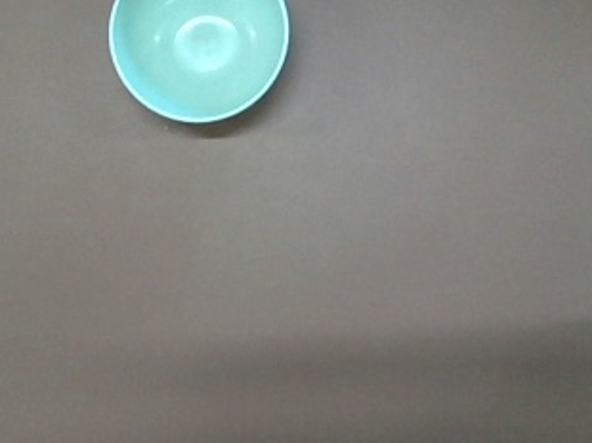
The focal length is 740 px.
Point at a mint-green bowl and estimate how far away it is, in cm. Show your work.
Pixel: (199, 29)
Opposite edges: (109, 33), (289, 33)
Size in the image = 289 - 109 = 180 px
True size ≈ 13.6 cm
Depth = focal length · true size / size in the image = 740 · 13.6 / 180 = 55.9 cm
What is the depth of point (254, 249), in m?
0.603
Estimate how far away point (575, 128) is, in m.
0.589
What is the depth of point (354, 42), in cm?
59.8
